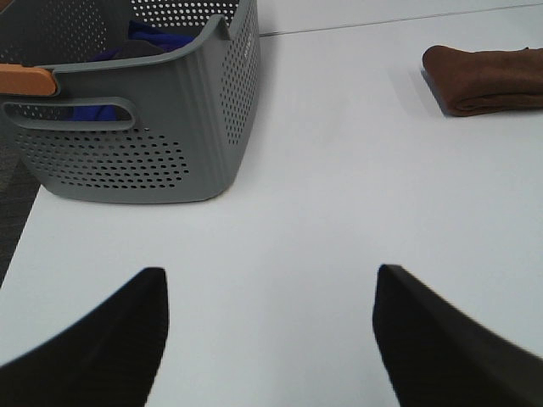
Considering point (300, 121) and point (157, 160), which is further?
point (300, 121)

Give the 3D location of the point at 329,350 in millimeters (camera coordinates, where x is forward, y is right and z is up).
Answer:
(351, 50, -138)

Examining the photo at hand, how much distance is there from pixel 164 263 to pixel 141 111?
153mm

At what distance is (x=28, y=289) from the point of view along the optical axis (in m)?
0.411

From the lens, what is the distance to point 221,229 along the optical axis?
0.440 meters

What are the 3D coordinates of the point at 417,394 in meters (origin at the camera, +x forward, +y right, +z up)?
(0.093, 0.033, -0.046)

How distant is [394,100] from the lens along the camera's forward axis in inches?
21.85

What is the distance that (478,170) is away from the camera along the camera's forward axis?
465mm

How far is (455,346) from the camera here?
0.078m

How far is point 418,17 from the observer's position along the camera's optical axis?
0.686 meters

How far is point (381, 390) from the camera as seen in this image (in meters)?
0.328

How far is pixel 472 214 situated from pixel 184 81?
1.017 feet

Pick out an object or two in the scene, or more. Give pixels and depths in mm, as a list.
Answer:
- basket (145, 127): 375 mm
- towel (484, 80): 497 mm

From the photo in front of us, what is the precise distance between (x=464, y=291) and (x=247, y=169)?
10.19 inches

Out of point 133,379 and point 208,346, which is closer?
point 133,379

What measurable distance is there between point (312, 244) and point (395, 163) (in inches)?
5.78

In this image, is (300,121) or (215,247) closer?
(215,247)

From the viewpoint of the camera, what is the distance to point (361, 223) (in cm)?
43.2
